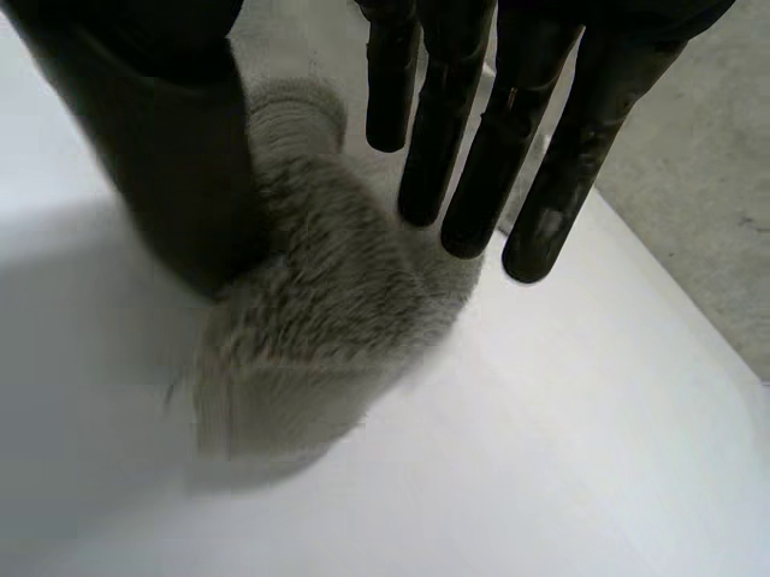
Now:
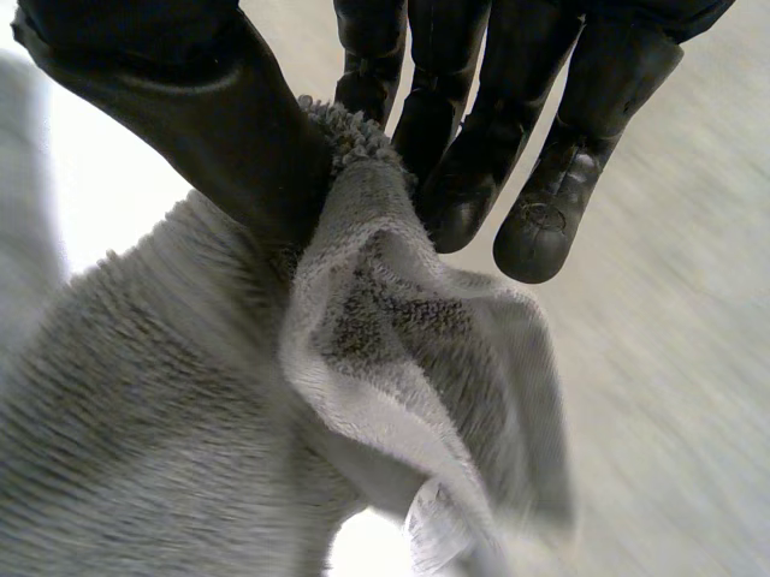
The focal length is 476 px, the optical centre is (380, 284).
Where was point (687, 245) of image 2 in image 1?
out of view
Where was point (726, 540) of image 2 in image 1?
out of view
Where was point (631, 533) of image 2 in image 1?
out of view
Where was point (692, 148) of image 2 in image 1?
out of view
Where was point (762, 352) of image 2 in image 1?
out of view
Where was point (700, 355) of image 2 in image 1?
out of view
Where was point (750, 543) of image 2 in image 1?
out of view
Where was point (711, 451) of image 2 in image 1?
out of view
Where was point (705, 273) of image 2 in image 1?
out of view
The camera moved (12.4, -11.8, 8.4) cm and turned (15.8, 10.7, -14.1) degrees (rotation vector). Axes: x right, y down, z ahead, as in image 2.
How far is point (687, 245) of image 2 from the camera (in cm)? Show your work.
Match in image 1: out of view, so can't triangulate
Depth by eye ≈ 53.1 cm
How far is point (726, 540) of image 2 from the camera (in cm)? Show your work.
Match in image 1: out of view, so can't triangulate
Depth by eye ≈ 49.7 cm
